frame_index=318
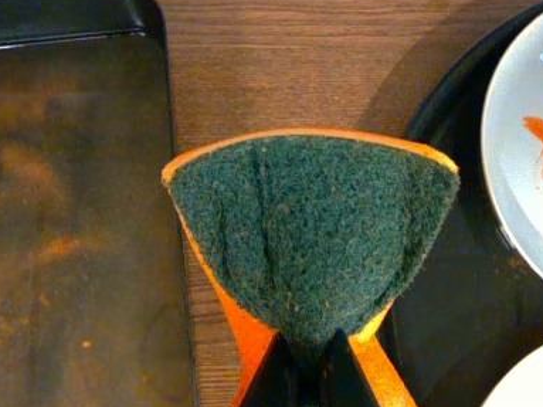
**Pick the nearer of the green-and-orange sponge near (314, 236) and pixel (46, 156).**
the green-and-orange sponge near (314, 236)

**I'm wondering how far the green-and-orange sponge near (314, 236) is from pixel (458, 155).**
7.5 inches

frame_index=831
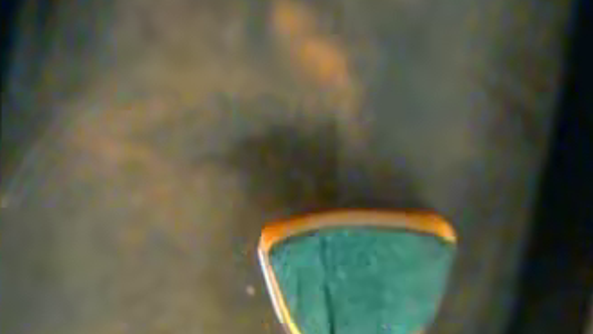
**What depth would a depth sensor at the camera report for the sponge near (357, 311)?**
6.2 inches

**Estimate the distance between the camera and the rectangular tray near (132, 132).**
7.4 inches

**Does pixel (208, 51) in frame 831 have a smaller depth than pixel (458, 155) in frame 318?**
yep

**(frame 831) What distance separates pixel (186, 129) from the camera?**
7.4 inches

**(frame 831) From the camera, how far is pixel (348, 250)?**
6.2 inches

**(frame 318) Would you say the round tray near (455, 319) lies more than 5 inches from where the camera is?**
yep

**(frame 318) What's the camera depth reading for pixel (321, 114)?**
10.3 inches

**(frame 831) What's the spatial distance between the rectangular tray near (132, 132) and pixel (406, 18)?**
3.7 inches

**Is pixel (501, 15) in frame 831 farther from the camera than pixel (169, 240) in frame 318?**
nope

